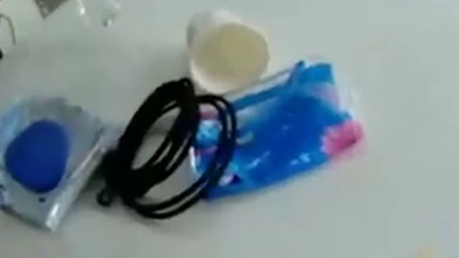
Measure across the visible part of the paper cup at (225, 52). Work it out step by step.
Actual size ≈ 7.2 cm
Endpoints: (188, 52), (269, 52)
Size in the image = 269 - 188 = 81 px
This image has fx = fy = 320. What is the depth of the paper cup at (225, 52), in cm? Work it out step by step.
Depth = focal length * actual size / size in the image = 320 * 7.2 / 81 = 28.4 cm
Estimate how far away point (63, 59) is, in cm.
42.3
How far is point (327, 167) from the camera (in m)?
0.221
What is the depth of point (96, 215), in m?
0.228
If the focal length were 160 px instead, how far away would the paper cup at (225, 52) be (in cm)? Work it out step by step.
Depth = focal length * actual size / size in the image = 160 * 7.2 / 81 = 14.2 cm
